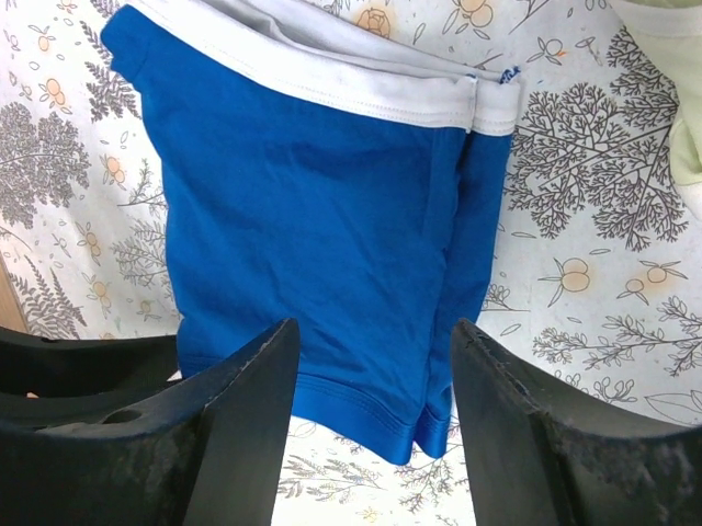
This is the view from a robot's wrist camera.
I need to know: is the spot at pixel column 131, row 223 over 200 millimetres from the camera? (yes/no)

Yes

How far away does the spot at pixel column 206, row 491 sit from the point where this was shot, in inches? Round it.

3

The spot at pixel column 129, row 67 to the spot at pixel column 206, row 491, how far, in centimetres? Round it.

23

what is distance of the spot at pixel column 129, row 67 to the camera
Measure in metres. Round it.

0.24

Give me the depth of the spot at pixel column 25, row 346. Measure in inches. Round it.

10

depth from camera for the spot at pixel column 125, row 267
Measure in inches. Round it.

13

